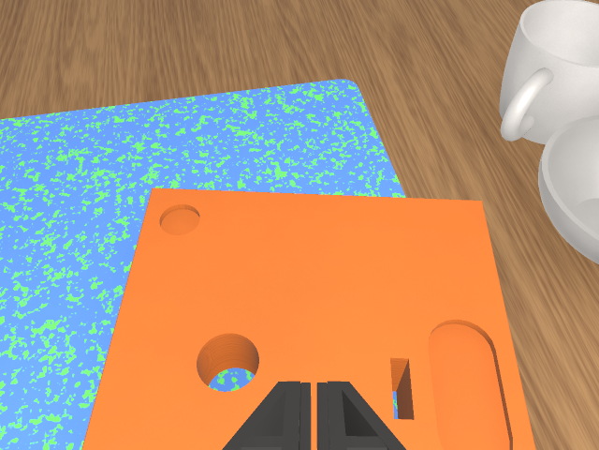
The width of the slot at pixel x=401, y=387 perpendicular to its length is 0.8 cm.
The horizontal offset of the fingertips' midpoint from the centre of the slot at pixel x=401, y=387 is 6.5 cm.
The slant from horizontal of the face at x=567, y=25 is 88 degrees.
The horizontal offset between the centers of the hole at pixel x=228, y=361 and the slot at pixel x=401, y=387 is 7.1 cm.
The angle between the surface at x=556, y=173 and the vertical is 38 degrees.
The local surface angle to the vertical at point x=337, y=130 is 90 degrees.
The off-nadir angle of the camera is 38 degrees.
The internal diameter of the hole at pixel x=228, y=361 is 2.6 cm.
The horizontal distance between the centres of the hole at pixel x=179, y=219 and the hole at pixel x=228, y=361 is 8.0 cm.
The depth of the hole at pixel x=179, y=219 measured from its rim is 0.4 cm.
